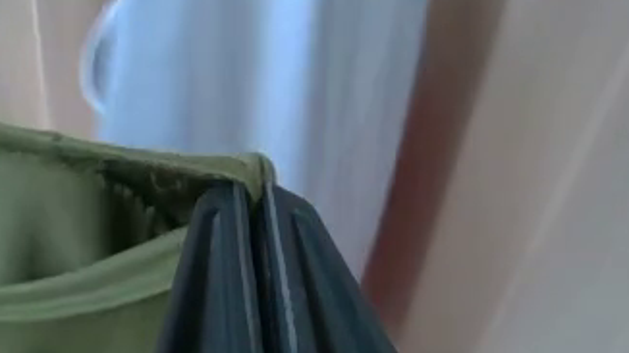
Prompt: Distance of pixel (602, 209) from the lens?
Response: 621mm

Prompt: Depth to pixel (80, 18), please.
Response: 675mm

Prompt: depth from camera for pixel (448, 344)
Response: 769mm

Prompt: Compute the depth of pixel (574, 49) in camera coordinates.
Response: 563mm

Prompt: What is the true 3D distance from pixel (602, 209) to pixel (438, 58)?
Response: 205mm

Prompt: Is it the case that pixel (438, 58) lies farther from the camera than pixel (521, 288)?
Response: no

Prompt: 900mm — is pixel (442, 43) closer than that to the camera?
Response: yes

